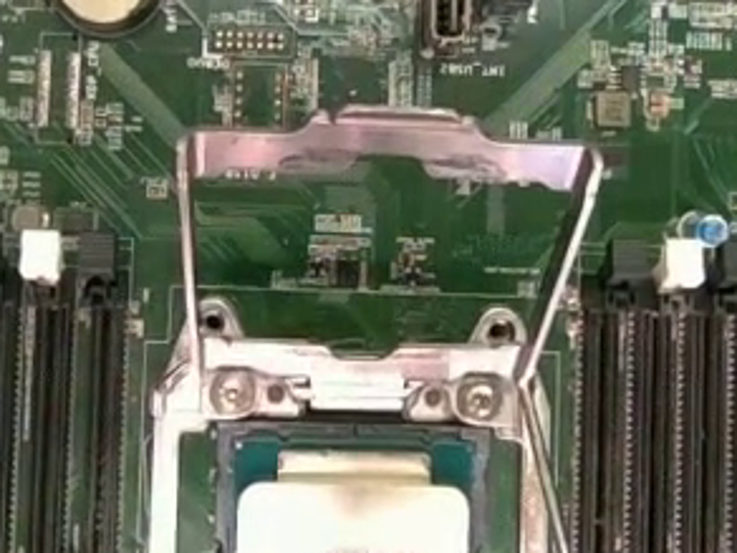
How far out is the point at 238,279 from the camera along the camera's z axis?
192 millimetres

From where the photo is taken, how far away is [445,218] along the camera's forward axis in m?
0.196

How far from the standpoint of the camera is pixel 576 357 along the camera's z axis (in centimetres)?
19.8

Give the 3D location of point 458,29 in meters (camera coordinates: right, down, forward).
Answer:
(0.016, -0.046, 0.184)

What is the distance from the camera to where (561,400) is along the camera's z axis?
19.7cm

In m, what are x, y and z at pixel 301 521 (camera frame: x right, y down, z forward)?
(-0.012, 0.044, 0.186)

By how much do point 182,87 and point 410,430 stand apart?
7.8cm

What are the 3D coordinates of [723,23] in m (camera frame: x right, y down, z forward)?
(0.071, -0.051, 0.201)

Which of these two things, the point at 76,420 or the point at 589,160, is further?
the point at 76,420

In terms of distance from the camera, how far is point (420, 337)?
0.642ft

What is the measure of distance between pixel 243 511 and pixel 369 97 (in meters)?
0.081

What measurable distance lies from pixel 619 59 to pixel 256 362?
0.093 m

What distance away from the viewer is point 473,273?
19.7 cm

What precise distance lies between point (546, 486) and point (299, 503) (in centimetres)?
4.8

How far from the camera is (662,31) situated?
200 millimetres

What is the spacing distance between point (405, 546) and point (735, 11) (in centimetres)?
12.3

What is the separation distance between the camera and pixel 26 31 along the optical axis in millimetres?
187

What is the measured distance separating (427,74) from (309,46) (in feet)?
0.078

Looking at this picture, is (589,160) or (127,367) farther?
(127,367)

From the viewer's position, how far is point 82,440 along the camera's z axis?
0.619 feet
